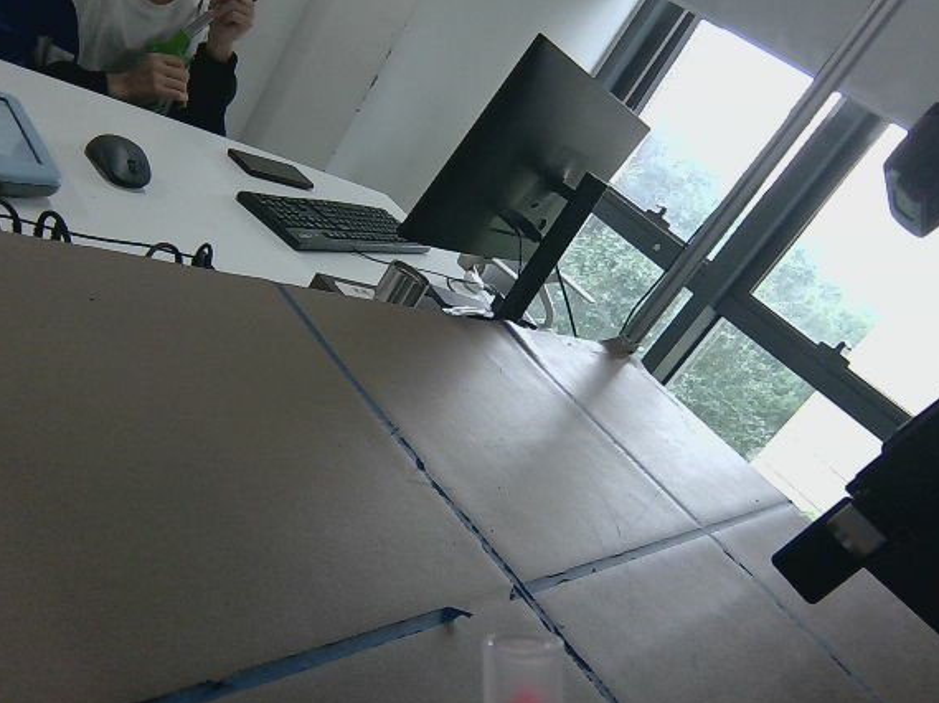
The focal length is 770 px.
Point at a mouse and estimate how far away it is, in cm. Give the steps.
Pixel: (119, 160)
Opposite edges: (97, 138), (144, 184)
Size in the image = √((144 − 97)² + (184 − 138)²) = 66 px
Real size ≈ 8.5 cm
Distance from the camera = focal length × real size ÷ size in the image = 770 × 8.5 ÷ 66 = 99.2 cm
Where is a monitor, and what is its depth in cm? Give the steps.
Pixel: (553, 127)
Opposite edges: (470, 252), (595, 80)
Size in the image = √((595 − 470)² + (252 − 80)²) = 213 px
Real size ≈ 30.9 cm
Distance from the camera = focal length × real size ÷ size in the image = 770 × 30.9 ÷ 213 = 111.7 cm
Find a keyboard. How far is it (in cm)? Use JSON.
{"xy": [311, 223], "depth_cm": 125.0}
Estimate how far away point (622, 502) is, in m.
0.840
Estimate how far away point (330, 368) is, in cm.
69.7
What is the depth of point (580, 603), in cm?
61.6
